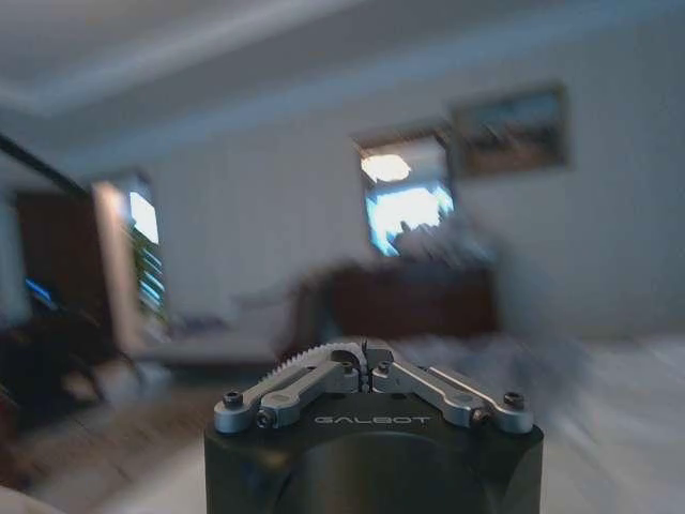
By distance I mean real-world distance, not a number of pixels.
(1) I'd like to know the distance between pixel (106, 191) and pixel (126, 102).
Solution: About 158 cm
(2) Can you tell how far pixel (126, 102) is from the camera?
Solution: About 345 cm
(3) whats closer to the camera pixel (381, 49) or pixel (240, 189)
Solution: Pixel (381, 49)
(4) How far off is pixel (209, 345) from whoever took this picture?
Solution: About 349 cm
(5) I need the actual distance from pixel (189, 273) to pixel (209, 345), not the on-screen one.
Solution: About 105 cm
